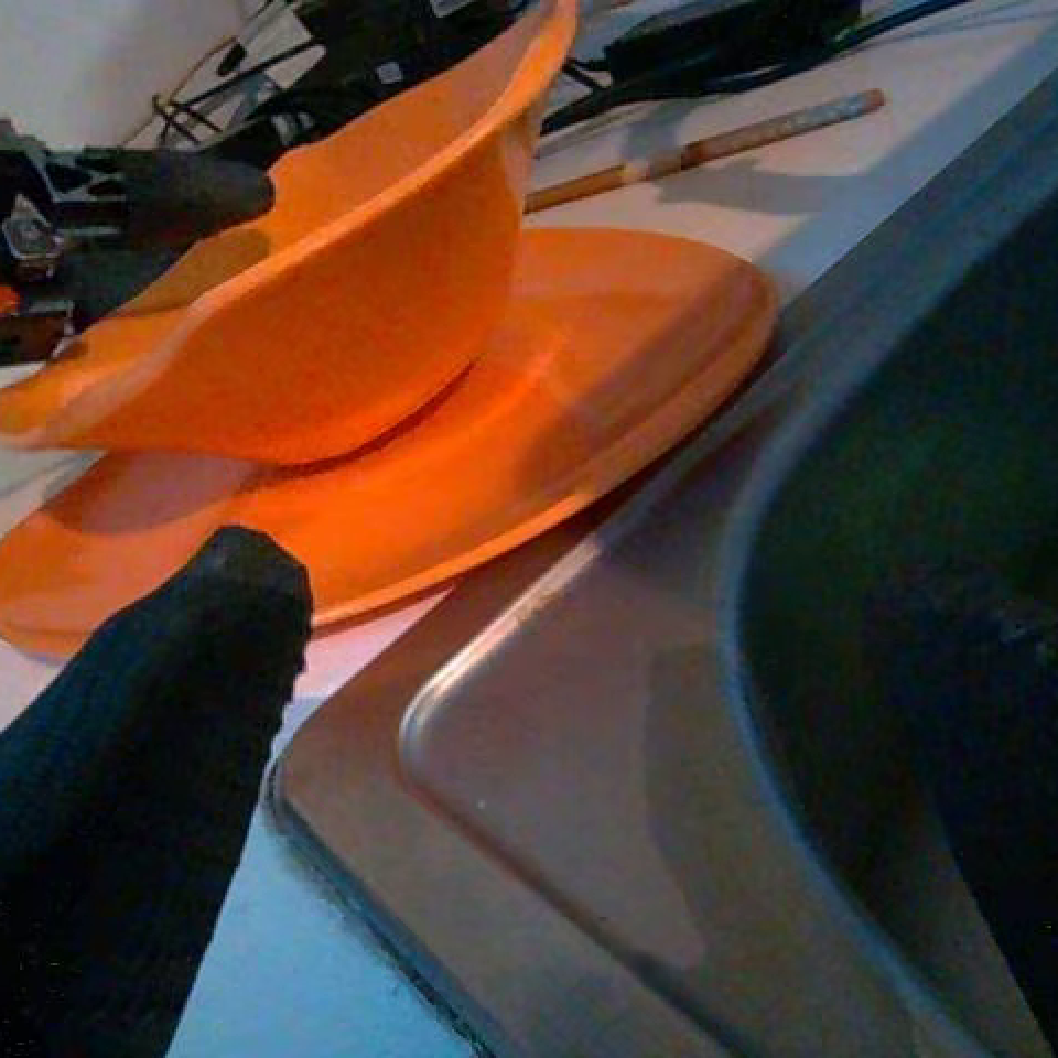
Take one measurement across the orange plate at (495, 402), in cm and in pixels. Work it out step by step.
Actual size ≈ 22.3 cm
Endpoints: (33, 649), (751, 266)
Apparent size = sqrt((751 - 33)^2 + (649 - 266)^2) = 814 px
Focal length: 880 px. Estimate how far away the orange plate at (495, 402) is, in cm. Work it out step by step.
Distance = focal length * actual size / apparent size = 880 * 22.3 / 814 = 24.1 cm
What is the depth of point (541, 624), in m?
0.17
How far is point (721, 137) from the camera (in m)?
0.38
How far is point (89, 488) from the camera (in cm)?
29.3
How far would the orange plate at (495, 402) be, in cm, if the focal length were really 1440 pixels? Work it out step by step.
Distance = focal length * actual size / apparent size = 1440 * 22.3 / 814 = 39.4 cm
